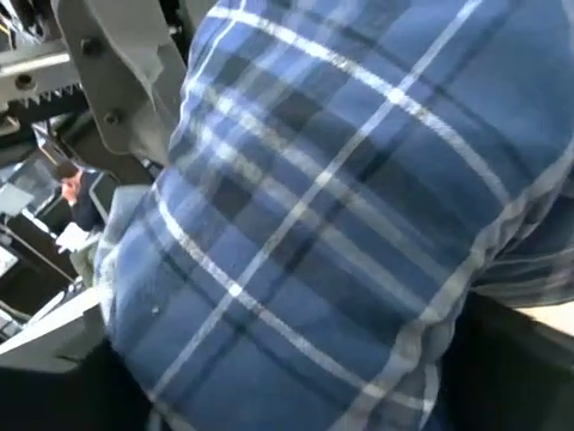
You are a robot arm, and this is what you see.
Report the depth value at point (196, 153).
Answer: ~68 mm.
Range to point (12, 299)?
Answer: ~3555 mm.
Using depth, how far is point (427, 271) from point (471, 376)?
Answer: ~34 mm.
